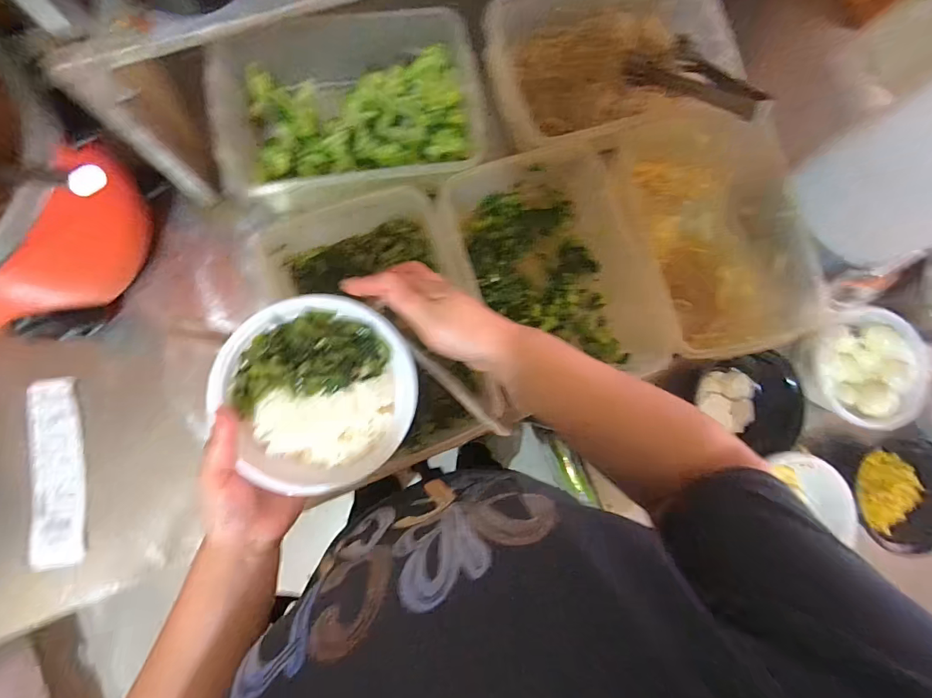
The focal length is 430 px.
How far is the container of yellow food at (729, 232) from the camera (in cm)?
62.2
